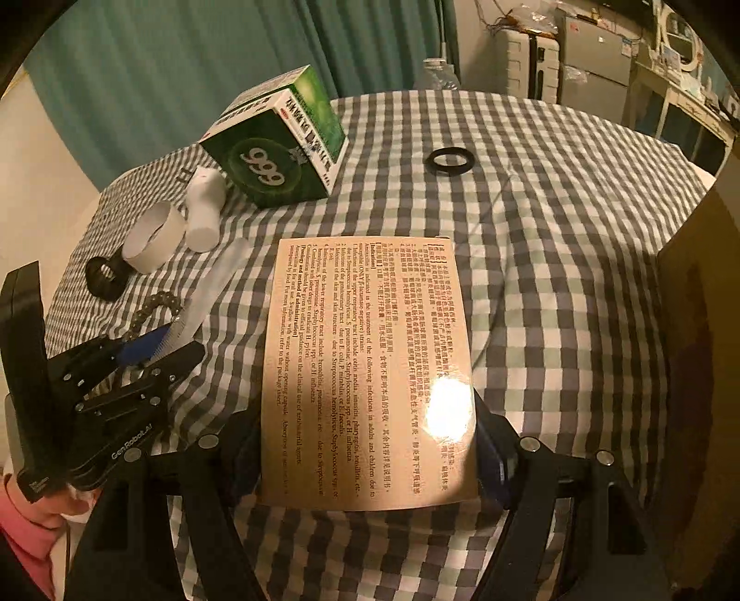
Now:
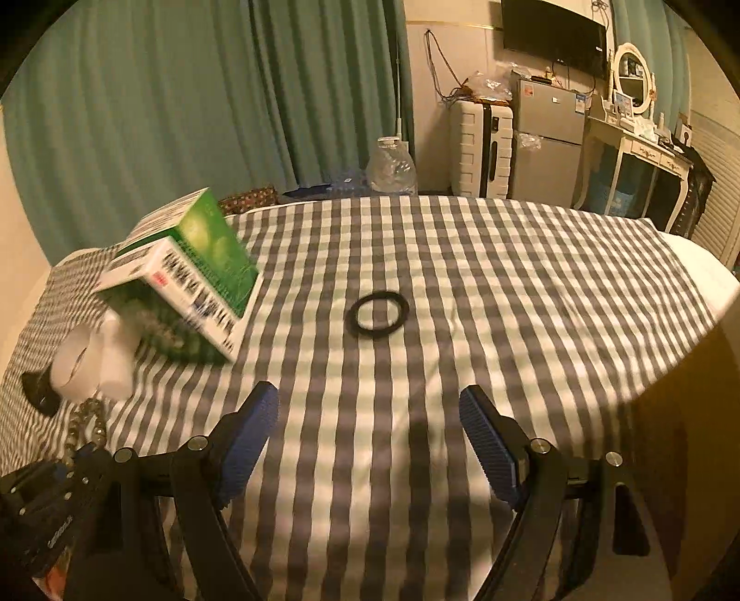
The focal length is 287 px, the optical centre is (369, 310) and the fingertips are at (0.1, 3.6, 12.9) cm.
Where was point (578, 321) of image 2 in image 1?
[608, 189]
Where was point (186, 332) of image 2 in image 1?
[288, 170]
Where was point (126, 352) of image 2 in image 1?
[214, 207]
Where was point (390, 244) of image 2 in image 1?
[454, 122]
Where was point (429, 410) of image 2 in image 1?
[496, 222]
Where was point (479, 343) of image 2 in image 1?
[530, 186]
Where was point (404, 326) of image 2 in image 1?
[472, 169]
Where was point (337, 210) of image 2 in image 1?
[406, 98]
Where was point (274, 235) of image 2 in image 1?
[352, 116]
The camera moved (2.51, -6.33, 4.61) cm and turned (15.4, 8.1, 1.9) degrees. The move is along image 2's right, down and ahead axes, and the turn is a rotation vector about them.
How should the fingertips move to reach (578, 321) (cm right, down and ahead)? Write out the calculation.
Same point in image 1: (608, 189)
Lens distortion: too large to triangulate
Depth by eye ≈ 15.7 cm
Right of the camera ≈ 14.2 cm
Down from the camera ≈ 0.7 cm
Offset = (right, down, depth) - fingertips = (14.2, 0.7, 15.7) - (0.1, 3.6, 12.9) = (14.1, -2.9, 2.8) cm
Between the fingers? no
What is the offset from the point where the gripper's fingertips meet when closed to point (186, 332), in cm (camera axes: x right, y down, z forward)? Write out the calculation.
Same point in image 1: (288, 170)
Lens distortion: too large to triangulate
Depth by eye ≈ 14.2 cm
Right of the camera ≈ -10.7 cm
Down from the camera ≈ 1.3 cm
Offset = (right, down, depth) - fingertips = (-10.7, 1.3, 14.2) - (0.1, 3.6, 12.9) = (-10.8, -2.3, 1.3) cm
Between the fingers? no
